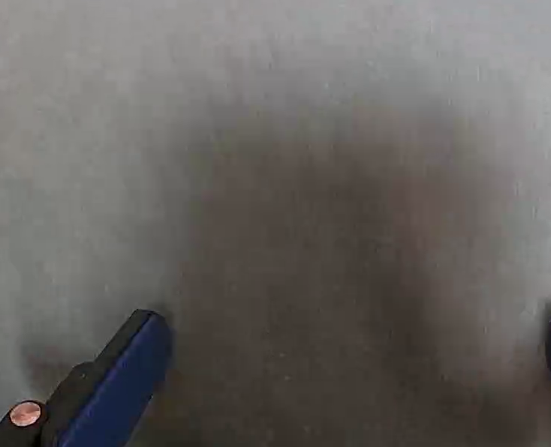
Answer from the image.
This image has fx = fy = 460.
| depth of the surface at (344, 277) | 4.7 inches |
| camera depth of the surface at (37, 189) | 5.5 inches |
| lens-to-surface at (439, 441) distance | 4.1 inches |
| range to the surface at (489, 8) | 5.7 inches |
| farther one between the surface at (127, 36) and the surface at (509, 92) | the surface at (127, 36) |
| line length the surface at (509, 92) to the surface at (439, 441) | 4.2 inches |
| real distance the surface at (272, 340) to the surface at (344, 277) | 1.0 inches |
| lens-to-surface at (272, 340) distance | 4.6 inches |
